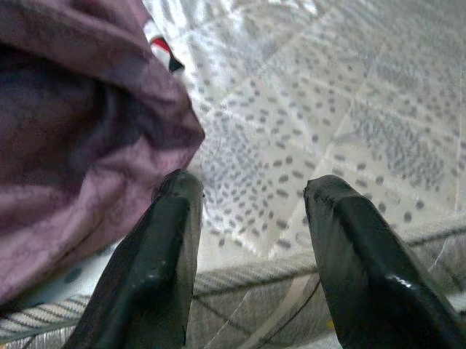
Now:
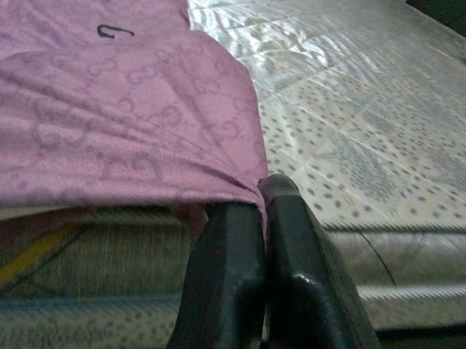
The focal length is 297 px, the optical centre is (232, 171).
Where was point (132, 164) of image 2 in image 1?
moved
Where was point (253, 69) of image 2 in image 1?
[232, 33]
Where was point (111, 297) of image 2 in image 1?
out of view
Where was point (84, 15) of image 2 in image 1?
out of view
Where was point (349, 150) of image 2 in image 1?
[375, 124]
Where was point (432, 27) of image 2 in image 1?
out of view
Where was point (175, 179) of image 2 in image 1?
moved
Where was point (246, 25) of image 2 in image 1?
out of view
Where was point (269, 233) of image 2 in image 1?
on the gripper
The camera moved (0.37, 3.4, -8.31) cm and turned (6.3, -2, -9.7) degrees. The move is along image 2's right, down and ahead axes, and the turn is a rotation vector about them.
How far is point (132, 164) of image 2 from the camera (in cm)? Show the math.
Same point in image 1: it moved, so can't triangulate
Depth by eye ≈ 8.7 cm
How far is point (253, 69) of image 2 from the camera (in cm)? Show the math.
Same point in image 1: (232, 33)
Lens distortion: small
Without the rotation = (232, 33) rotated by (-6.3, 2, 9.7) degrees = (262, 73)
Shift in x = 262 - 253 = 9 px, too small to triangulate
Depth by eye ≈ 45.0 cm
